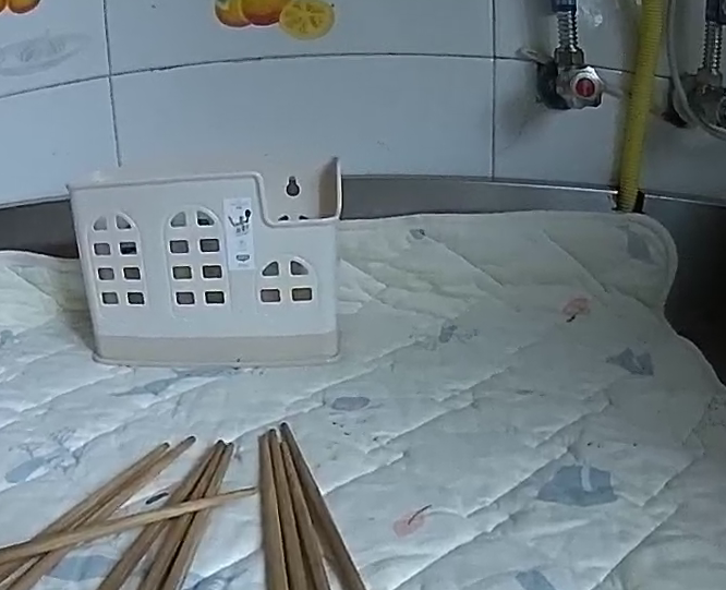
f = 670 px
Q1. Please estimate how far the surface at (615, 232) lies from the surface at (609, 82).
A) 833mm B) 454mm C) 248mm D) 135mm
A1. D)

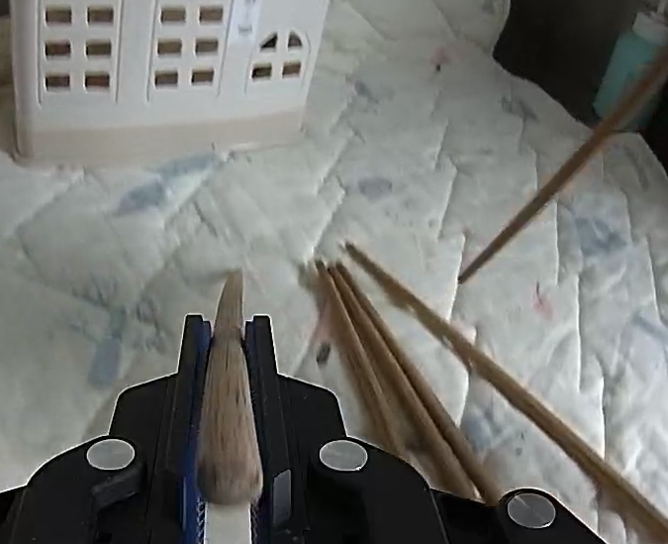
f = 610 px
Q2. Please estimate how far the surface at (290, 422) lies from the surface at (516, 301).
A) 177mm B) 256mm C) 122mm
A2. B)

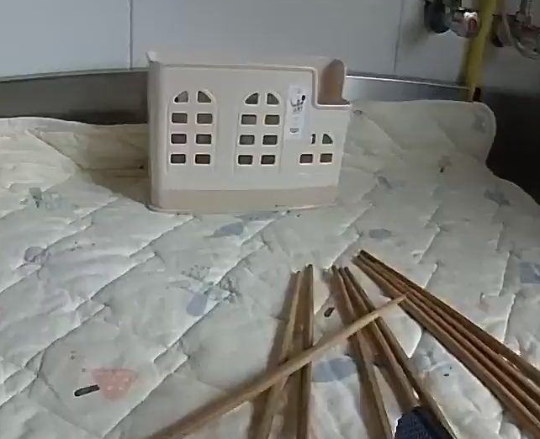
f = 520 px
Q3. Please estimate how far the surface at (389, 291) lies from the surface at (447, 170).
A) 331mm B) 35mm C) 74mm D) 156mm
A3. A)

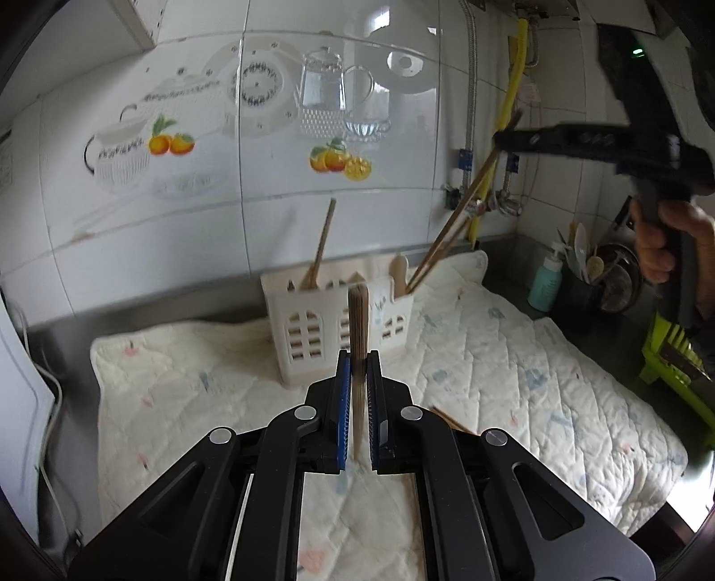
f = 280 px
Q4. Please estimate how far the surface at (563, 254) lies from the surface at (257, 238).
A) 1052mm B) 610mm
A4. B)

